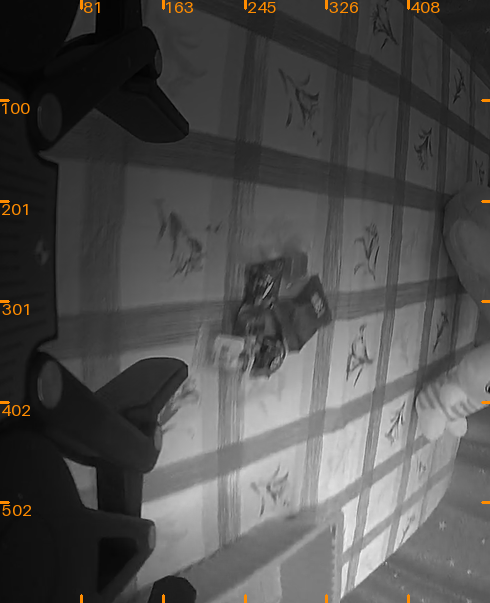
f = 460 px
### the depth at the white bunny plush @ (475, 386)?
49.3 centimeters.

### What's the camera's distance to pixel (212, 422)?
34.0 centimeters.

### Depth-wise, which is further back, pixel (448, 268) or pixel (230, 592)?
Pixel (448, 268).

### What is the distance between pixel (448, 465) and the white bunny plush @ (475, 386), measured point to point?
32.4 centimeters.

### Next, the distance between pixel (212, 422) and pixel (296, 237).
16.2 centimeters.

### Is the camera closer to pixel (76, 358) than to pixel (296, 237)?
Yep.

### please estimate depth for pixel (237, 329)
33.0 centimeters.

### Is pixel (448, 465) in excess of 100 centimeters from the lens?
Nope.

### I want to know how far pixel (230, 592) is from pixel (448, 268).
48.3 centimeters.

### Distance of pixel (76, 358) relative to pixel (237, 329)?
12.0 centimeters.

